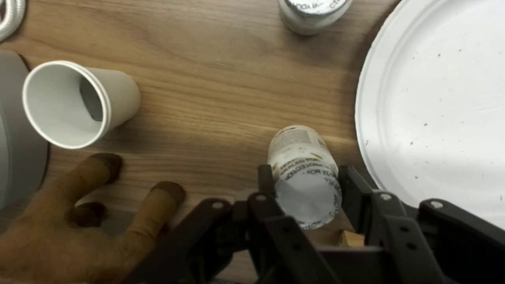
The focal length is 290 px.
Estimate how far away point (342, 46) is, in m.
0.228
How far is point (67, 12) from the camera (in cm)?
24.8
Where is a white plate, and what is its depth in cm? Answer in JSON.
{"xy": [430, 99], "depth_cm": 22.9}
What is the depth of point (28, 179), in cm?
27.3
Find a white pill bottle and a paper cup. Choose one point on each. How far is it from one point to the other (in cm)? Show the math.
White pill bottle: pixel (302, 163), depth ~ 16.0 cm
Paper cup: pixel (57, 107), depth ~ 22.1 cm
Difference across the image ~ 18.1 cm
Depth difference = 22.1 - 16.0 = 6.1 cm
Straight-line distance = sqrt(difference across the image**2 + depth difference**2) = sqrt(18.1**2 + 6.1**2) = 19.1 cm
